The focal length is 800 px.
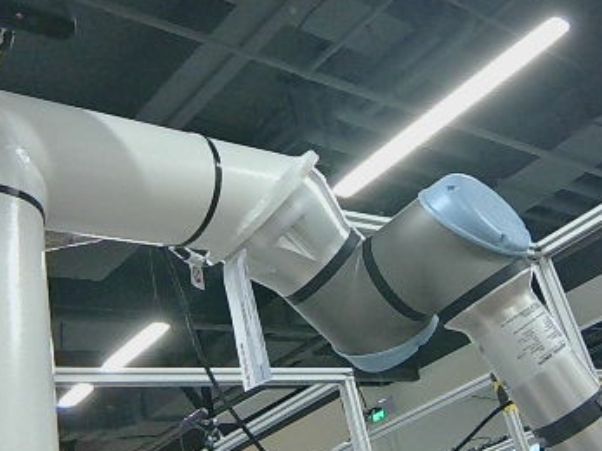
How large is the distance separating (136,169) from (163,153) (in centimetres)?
3.7

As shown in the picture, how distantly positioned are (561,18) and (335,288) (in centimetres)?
206.4

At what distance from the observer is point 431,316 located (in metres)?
0.86

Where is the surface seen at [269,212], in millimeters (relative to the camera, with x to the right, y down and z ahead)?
(-32, -14, 834)

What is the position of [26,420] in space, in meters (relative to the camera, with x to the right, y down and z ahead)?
(-0.195, 0.139, 0.596)

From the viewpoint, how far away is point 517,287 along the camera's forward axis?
82.0 centimetres

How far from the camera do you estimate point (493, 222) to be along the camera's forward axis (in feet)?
2.69

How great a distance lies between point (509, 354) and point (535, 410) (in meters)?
0.06

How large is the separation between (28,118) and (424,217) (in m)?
0.40

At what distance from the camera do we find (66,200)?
71.6cm

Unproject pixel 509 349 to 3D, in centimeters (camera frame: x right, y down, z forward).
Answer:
(21.2, 12.6, 81.4)

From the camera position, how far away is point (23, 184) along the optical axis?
67.1 cm

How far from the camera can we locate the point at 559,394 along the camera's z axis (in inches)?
30.85

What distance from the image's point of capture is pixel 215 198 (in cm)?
80.6

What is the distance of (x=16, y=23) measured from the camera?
0.58 meters

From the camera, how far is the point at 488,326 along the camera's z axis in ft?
2.72

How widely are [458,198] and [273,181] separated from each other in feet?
0.65
